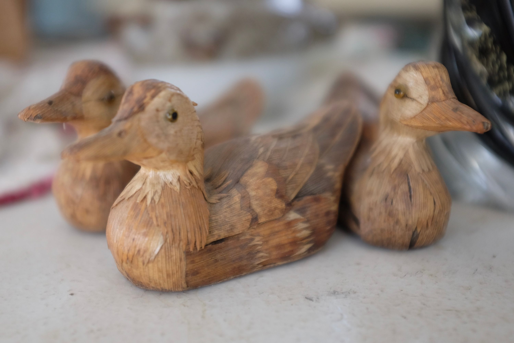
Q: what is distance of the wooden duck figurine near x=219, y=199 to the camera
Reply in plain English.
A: From the viewpoint of this photo, the wooden duck figurine near x=219, y=199 is 32.6 centimeters away.
